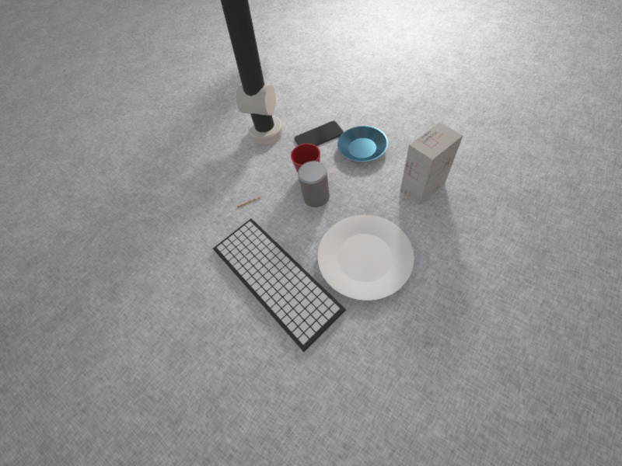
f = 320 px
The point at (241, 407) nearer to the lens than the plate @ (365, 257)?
Yes

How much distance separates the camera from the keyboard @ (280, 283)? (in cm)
76.0 cm

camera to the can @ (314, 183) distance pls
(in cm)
78.9 cm

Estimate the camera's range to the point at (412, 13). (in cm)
131.9 cm

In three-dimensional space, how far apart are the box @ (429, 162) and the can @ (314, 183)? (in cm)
26.9 cm

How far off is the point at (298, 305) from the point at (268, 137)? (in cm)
54.9 cm

